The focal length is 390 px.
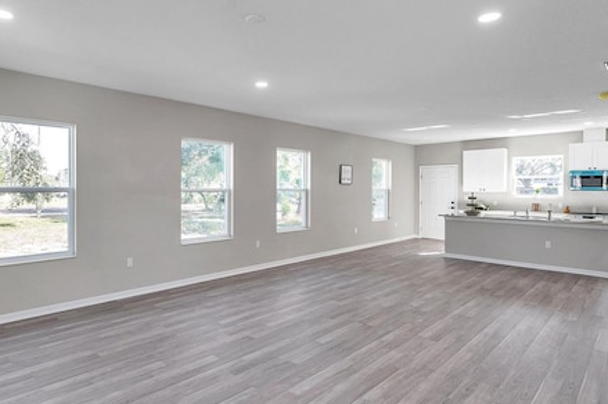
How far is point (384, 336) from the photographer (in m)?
3.94

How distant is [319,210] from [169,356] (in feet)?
16.9

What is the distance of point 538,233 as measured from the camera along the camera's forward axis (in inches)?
296

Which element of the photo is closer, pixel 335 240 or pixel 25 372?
pixel 25 372

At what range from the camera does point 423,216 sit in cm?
1148

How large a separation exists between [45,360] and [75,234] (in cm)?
173

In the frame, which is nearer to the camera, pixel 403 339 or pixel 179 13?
pixel 179 13

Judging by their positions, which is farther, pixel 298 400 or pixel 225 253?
pixel 225 253

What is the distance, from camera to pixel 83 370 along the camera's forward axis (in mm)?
2948

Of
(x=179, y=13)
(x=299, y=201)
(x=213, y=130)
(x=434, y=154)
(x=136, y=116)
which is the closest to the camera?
(x=179, y=13)

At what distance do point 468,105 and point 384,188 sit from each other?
446 centimetres

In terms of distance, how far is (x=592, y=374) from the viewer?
3397 millimetres

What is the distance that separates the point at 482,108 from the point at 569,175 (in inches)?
159

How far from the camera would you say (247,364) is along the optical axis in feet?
10.5

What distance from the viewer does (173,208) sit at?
214 inches

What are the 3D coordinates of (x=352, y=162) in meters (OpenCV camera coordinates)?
(1.05, -0.93, 9.05)

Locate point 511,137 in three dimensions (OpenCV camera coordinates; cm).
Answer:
(486, -157, 982)

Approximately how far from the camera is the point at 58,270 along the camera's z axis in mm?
4237

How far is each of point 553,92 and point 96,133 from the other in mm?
5812

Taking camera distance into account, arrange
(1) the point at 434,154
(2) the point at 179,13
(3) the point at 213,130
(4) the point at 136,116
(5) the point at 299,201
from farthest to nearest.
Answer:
(1) the point at 434,154
(5) the point at 299,201
(3) the point at 213,130
(4) the point at 136,116
(2) the point at 179,13

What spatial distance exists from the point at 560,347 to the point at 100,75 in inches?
213

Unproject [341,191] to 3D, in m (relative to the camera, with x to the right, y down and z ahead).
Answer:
(0.77, -0.25, 8.73)

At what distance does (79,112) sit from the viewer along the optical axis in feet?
14.3
